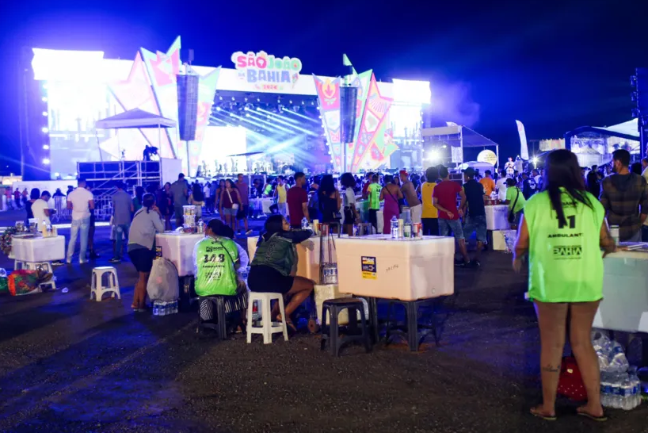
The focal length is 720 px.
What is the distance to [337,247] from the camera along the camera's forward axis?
6.72 m

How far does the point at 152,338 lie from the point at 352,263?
2493 mm

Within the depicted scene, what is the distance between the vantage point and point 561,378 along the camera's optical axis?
4.77m

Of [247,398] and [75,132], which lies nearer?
[247,398]

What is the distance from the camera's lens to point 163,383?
5.92 metres

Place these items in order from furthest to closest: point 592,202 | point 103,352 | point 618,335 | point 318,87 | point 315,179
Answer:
point 318,87, point 315,179, point 103,352, point 618,335, point 592,202

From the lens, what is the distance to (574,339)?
4.33 metres

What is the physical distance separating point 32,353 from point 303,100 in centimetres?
3512

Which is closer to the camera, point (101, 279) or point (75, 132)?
point (101, 279)

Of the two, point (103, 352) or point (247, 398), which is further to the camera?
point (103, 352)

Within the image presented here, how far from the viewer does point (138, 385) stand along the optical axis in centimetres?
589

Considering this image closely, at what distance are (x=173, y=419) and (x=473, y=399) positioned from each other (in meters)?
2.09

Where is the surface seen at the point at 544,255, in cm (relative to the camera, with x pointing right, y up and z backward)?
(134, -24, -429)

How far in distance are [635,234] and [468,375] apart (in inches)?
123

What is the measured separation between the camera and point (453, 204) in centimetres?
1199

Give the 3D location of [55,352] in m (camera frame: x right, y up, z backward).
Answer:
(-2.65, -1.34, -7.24)

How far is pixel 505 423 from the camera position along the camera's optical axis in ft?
14.6

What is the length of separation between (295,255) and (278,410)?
2.59 m

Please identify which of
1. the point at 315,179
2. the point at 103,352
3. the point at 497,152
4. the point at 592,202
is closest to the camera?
the point at 592,202

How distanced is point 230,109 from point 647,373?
37525 mm

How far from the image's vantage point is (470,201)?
13511 millimetres

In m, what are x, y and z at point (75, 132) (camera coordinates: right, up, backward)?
(-11.47, 3.87, -33.85)

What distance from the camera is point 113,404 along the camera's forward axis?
543 cm
